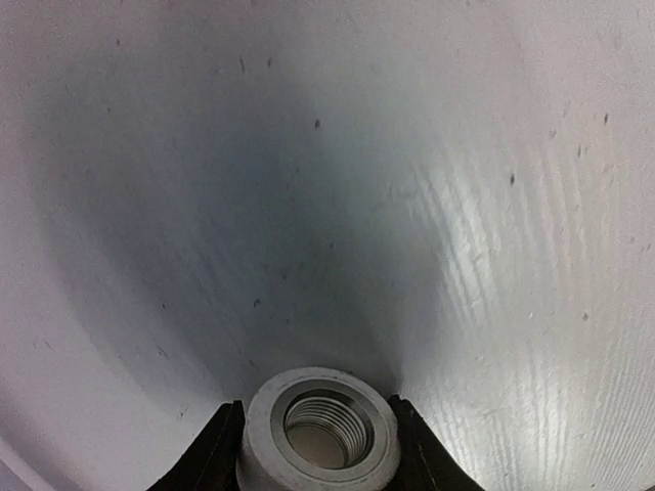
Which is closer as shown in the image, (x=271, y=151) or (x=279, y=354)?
(x=271, y=151)

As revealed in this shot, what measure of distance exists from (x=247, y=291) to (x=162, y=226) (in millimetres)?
27

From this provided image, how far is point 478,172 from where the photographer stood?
0.07 metres

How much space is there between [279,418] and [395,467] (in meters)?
0.03

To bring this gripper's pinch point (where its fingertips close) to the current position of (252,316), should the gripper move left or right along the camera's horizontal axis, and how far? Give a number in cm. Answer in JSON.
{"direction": "left", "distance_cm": 1.7}

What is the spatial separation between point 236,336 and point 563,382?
0.10 meters

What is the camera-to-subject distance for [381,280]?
79 millimetres

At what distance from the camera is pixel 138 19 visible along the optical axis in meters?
0.06

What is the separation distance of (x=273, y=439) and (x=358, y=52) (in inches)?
3.24

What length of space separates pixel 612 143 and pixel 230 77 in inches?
3.48

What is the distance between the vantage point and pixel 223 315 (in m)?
0.09

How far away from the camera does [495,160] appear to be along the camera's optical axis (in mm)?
66

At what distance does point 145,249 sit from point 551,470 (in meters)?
0.18

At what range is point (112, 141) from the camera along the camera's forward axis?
0.240 ft

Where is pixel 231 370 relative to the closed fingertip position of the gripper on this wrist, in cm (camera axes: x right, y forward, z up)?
(-2.6, 0.2, 1.3)

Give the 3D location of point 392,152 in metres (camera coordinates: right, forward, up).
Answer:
(0.015, 0.068, 0.018)

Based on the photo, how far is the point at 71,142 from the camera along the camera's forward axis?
0.07 metres

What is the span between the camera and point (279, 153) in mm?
71

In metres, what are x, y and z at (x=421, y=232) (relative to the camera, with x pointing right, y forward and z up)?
(0.022, 0.074, 0.001)

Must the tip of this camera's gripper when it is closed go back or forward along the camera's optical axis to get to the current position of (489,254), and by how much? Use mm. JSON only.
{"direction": "back", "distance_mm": 20}

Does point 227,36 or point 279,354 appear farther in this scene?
point 279,354

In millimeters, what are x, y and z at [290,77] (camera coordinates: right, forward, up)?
(-6, 65, 32)

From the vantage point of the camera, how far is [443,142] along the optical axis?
6.6 cm

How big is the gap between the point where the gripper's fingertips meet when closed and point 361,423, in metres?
0.02
